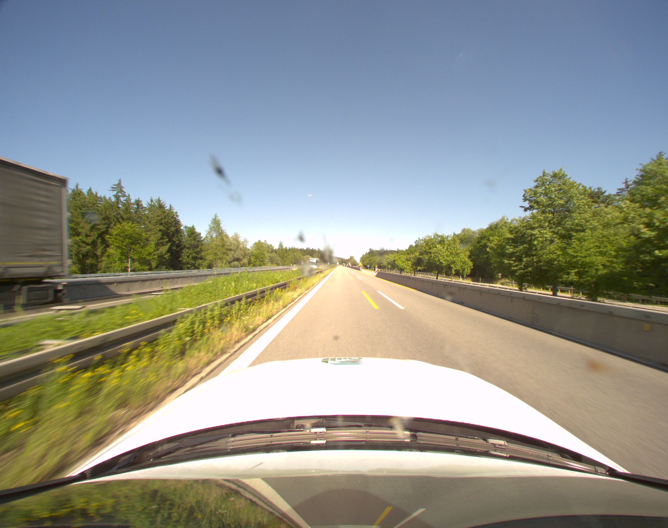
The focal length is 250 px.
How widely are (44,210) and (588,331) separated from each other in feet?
43.5

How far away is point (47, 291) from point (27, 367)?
7726 millimetres

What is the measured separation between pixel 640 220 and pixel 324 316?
10401 millimetres

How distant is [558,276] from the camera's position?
1322cm

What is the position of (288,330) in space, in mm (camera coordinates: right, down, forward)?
(-1202, 1609, 5968)

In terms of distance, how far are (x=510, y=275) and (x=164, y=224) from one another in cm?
7032

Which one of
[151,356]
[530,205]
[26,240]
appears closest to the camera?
[151,356]

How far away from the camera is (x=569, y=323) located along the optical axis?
16.5 ft

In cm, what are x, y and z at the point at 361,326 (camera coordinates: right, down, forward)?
(58, 159, 633)

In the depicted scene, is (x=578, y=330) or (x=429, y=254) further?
(x=429, y=254)

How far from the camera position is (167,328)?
3.77 metres

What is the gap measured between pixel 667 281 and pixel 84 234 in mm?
20961

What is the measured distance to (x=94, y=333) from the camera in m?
3.08

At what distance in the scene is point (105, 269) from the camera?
870 centimetres

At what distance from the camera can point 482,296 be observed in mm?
8228

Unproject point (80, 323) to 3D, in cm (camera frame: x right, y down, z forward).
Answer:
(-320, 74, 310)

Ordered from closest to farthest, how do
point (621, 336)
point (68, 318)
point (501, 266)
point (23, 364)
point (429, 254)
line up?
point (23, 364), point (68, 318), point (621, 336), point (501, 266), point (429, 254)

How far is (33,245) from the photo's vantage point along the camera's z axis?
6.63 m

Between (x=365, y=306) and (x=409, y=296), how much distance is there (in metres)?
3.59

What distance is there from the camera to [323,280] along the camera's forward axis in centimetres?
2390

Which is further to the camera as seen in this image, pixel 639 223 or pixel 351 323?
pixel 639 223

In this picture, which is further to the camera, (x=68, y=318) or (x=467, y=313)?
(x=467, y=313)

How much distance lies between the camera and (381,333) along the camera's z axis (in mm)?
5643
